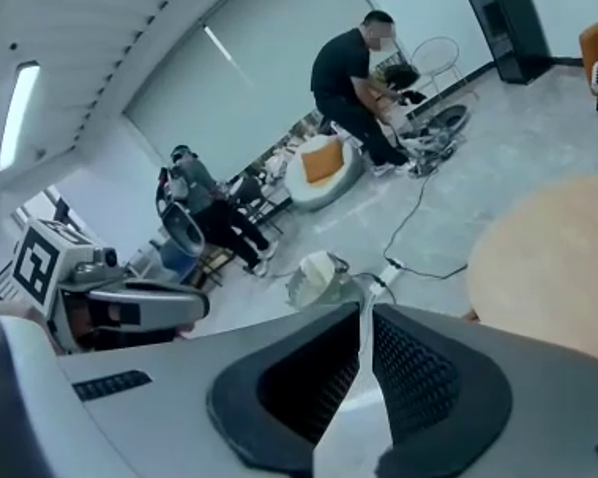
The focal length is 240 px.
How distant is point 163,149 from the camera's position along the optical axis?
306.6cm

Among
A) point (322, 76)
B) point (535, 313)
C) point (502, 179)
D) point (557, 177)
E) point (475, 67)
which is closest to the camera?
point (535, 313)

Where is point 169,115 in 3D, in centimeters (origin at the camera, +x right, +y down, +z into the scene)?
(-175.9, -148.2, 279.4)

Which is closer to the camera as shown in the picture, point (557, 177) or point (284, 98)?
point (557, 177)

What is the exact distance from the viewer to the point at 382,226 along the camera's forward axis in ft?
5.117

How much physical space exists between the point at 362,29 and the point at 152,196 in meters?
3.545

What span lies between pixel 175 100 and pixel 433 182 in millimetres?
3119

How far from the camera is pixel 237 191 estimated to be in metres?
2.875

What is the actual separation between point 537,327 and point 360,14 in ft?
9.919

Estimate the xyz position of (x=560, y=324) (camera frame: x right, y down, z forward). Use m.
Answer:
(0.443, 0.188, 0.266)

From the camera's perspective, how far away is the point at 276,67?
231.9 cm

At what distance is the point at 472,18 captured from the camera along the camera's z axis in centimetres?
141.9

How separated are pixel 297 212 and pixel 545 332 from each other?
2.683 metres

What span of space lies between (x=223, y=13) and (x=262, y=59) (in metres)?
0.735

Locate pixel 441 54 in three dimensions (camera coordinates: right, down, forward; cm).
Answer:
(145.8, -198.3, 175.9)

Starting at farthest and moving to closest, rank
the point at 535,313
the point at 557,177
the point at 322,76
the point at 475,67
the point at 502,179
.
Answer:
1. the point at 475,67
2. the point at 322,76
3. the point at 502,179
4. the point at 557,177
5. the point at 535,313

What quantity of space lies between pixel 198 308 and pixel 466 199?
1395 mm

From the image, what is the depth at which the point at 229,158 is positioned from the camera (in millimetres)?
3050

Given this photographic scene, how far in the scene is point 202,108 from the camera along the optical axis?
8.854 feet

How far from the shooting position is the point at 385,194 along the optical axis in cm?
176.7

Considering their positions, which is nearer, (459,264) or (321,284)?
(459,264)

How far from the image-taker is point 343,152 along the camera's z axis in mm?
2360

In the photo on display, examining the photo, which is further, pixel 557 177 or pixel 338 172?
pixel 338 172
